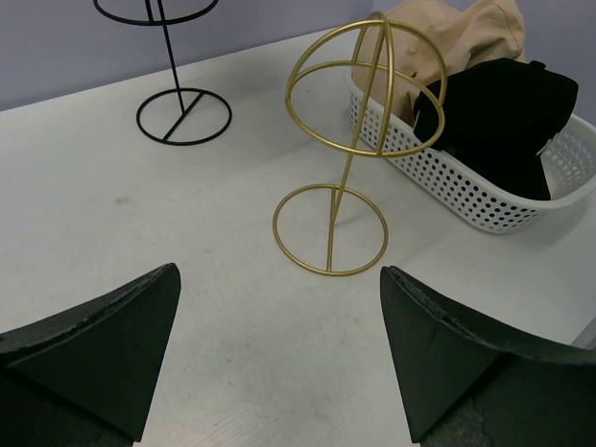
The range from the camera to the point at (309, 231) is 46.7 cm.
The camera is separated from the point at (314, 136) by 30.8 cm.
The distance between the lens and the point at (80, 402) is 8.0 cm.
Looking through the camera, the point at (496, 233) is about 49.5 cm away.
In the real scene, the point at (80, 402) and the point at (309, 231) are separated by 39.3 cm, point to point.
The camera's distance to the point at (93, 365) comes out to 8.5 cm.
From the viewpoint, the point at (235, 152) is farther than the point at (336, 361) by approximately 17.5 cm.
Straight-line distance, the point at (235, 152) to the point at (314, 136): 25.9 cm.
